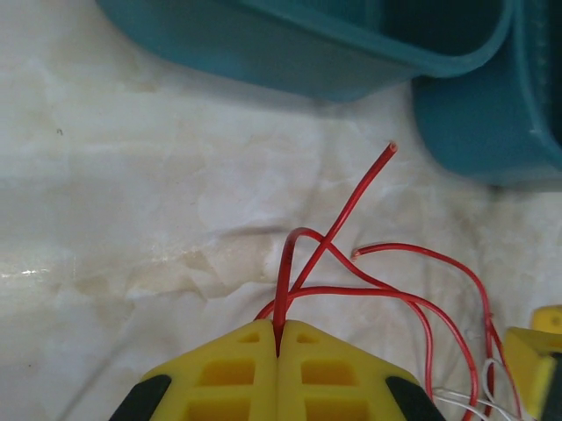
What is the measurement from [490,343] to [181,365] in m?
0.22

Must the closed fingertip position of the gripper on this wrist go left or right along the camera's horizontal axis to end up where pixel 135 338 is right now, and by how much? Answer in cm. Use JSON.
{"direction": "left", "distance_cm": 5.1}

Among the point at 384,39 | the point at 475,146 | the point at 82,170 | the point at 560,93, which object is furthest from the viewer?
the point at 560,93

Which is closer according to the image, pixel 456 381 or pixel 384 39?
pixel 384 39

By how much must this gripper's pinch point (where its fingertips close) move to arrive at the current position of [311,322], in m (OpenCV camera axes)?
(0.016, 0.016, 0.064)

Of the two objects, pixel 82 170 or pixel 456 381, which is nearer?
pixel 82 170

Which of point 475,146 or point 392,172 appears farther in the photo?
point 392,172

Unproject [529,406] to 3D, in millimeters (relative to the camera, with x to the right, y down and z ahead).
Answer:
(113, 86, 152)

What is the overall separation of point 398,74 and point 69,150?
11.6 cm

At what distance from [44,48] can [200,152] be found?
6.3cm

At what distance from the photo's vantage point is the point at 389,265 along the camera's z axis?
7.17 inches

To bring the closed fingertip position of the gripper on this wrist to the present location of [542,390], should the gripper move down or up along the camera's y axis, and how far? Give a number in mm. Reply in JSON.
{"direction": "down", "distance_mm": 42}

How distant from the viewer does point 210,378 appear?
0.234 ft

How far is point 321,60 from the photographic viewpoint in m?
0.11

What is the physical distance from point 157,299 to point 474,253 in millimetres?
190

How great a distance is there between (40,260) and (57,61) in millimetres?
69

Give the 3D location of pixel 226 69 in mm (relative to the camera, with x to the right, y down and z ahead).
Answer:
(-18, -54, 129)

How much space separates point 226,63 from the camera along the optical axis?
123mm

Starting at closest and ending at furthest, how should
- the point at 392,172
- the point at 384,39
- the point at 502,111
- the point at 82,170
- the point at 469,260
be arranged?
1. the point at 384,39
2. the point at 82,170
3. the point at 502,111
4. the point at 392,172
5. the point at 469,260

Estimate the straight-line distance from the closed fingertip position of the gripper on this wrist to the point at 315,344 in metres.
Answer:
0.02

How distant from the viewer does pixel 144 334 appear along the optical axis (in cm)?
12.6

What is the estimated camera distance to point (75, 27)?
12.3cm

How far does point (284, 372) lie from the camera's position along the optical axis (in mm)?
66

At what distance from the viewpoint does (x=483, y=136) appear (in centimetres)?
15.9

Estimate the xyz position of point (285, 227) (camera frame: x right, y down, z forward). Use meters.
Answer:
(0.005, 0.006, 0.156)

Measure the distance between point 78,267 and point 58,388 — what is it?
40 mm

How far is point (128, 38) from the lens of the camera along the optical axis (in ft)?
0.43
